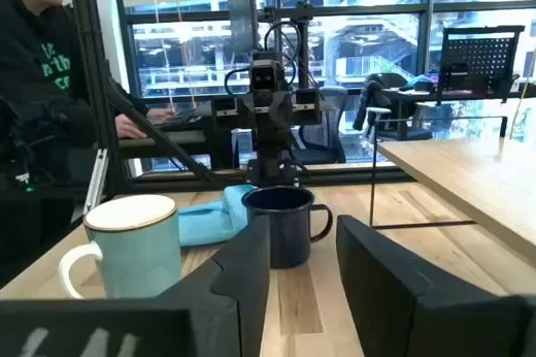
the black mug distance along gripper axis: 28.9 cm.
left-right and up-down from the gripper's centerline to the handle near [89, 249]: Left 19.4 cm and down 13.0 cm.
